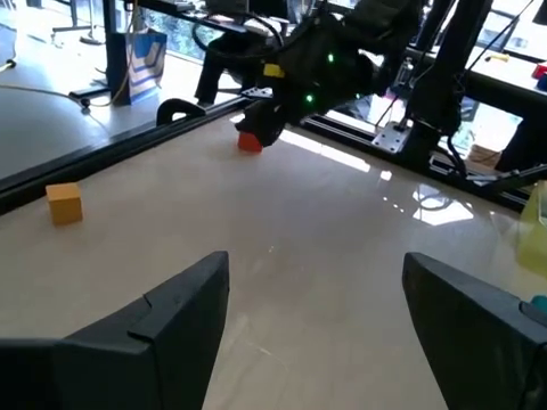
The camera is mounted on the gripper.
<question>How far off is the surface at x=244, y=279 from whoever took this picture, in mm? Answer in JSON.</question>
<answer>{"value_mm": 387}</answer>
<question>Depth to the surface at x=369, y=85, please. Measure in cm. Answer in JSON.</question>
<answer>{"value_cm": 44.5}</answer>
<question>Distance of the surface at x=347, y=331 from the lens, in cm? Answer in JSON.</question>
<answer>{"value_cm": 35.6}</answer>
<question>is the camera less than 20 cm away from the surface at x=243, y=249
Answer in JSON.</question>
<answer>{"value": false}</answer>
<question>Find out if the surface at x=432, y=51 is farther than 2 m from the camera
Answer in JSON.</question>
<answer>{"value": false}</answer>
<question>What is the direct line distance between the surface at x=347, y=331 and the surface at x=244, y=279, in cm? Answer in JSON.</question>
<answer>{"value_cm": 11.6}</answer>
